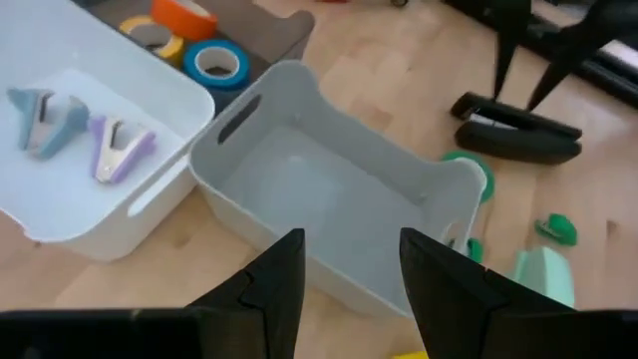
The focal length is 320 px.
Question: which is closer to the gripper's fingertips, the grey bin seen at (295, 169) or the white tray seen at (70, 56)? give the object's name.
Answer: the grey bin

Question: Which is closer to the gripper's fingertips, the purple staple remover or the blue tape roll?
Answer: the purple staple remover

